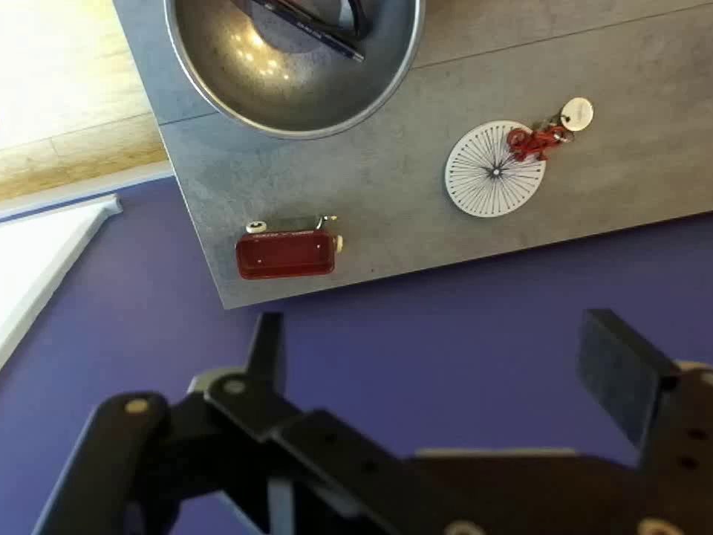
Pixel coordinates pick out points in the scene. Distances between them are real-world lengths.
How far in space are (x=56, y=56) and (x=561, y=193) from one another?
44.92 inches

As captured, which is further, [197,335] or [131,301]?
[131,301]

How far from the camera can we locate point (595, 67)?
54.7cm

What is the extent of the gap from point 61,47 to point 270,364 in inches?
52.79

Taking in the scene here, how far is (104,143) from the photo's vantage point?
4.279ft

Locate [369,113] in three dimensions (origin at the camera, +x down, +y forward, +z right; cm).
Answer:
(-13.1, 46.4, 1.1)

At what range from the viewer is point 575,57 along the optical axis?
53.9 centimetres

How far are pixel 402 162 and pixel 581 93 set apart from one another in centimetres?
19.0

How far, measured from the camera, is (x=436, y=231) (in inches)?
24.36

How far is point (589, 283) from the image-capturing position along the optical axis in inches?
23.60

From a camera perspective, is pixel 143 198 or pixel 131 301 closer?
pixel 131 301

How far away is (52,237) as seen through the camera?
3.316ft

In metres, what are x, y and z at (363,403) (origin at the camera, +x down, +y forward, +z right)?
(0.126, 0.506, 0.006)

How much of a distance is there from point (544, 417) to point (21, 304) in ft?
2.35

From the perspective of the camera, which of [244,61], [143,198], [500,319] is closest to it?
[244,61]

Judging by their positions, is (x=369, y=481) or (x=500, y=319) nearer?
(x=369, y=481)

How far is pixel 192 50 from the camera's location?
17.16 inches

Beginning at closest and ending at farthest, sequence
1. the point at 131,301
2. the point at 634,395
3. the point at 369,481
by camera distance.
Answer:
the point at 369,481, the point at 634,395, the point at 131,301

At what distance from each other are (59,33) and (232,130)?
0.92 metres

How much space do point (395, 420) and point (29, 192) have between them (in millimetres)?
1259

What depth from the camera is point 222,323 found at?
2.219 feet

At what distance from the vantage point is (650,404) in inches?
5.07

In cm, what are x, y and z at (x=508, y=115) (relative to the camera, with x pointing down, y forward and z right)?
(-15.4, 56.1, 15.3)
